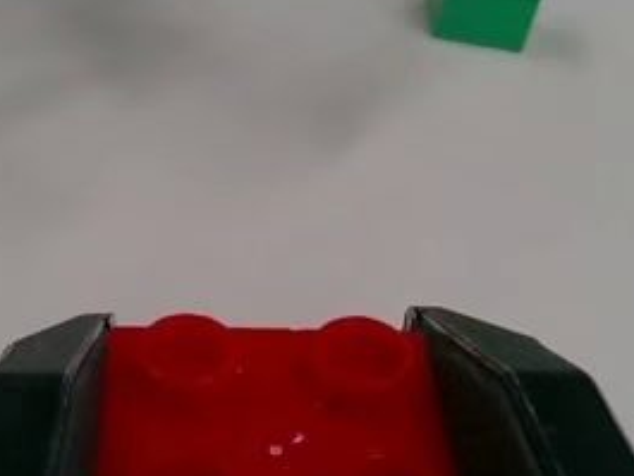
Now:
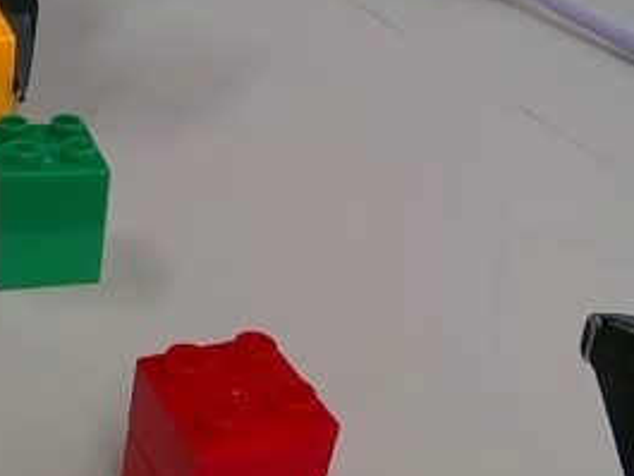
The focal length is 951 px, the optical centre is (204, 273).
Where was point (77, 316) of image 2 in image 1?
hidden
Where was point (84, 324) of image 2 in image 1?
hidden
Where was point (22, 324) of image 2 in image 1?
hidden
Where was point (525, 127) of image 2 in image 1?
out of view
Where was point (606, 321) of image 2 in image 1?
on the gripper
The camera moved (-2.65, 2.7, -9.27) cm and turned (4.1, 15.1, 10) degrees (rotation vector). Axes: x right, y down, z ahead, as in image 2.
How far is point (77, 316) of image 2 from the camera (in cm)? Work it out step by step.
In image 1: hidden, so can't triangulate
Estimated depth ≈ 26.3 cm
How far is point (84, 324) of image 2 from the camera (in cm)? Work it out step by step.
In image 1: hidden, so can't triangulate
Estimated depth ≈ 26.1 cm
